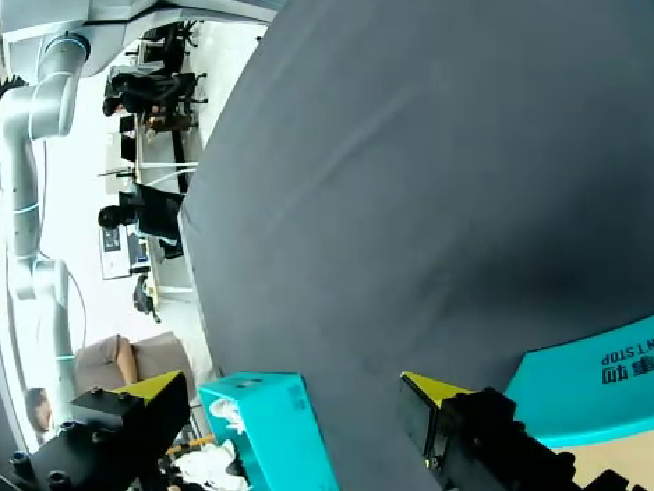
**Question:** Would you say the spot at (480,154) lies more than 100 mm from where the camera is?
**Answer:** Yes.

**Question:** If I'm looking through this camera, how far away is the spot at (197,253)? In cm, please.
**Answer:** Depth: 94.6 cm.

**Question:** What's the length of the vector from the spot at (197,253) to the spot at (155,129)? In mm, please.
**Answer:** 2842 mm

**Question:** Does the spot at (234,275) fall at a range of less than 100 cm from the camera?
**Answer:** Yes.

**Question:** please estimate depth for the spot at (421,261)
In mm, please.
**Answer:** About 313 mm.

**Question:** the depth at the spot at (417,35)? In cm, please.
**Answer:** That's 26.5 cm.

